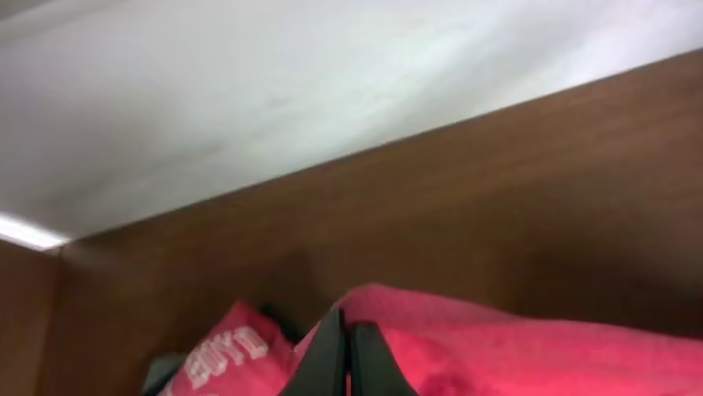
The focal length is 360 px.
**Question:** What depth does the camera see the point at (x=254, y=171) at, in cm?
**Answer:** 62.8

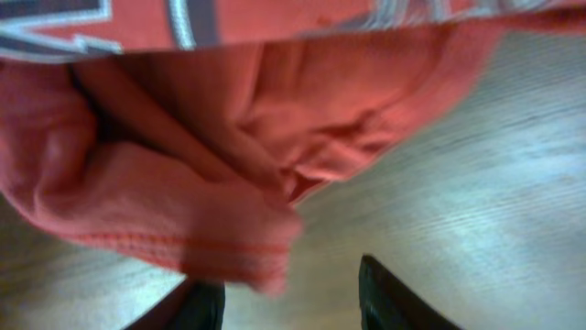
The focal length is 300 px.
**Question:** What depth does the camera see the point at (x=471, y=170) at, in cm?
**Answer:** 13.9

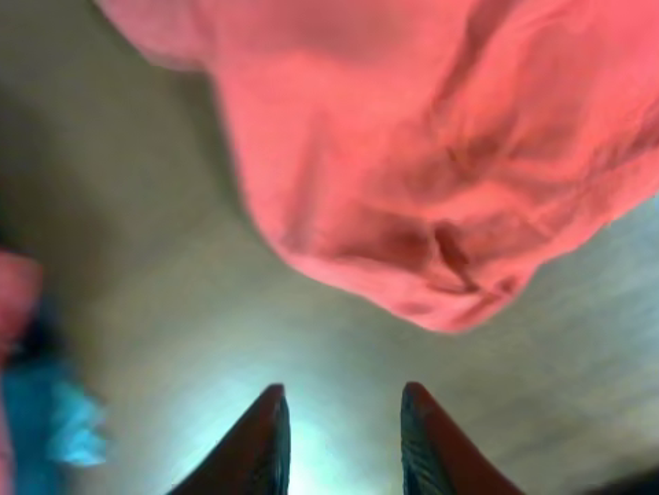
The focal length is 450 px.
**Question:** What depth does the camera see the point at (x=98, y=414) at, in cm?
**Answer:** 32.7

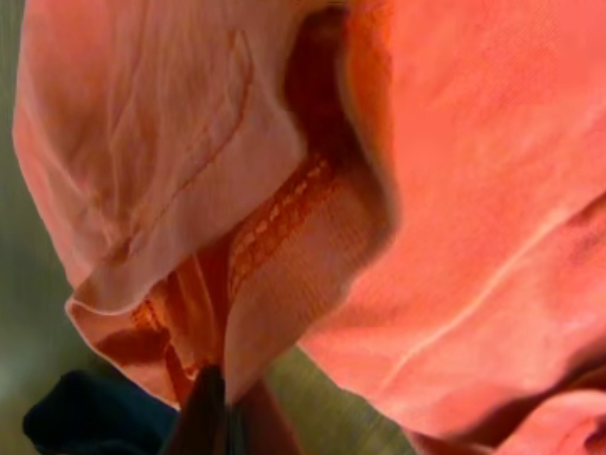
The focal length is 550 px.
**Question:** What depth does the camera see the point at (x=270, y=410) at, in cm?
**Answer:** 7.7

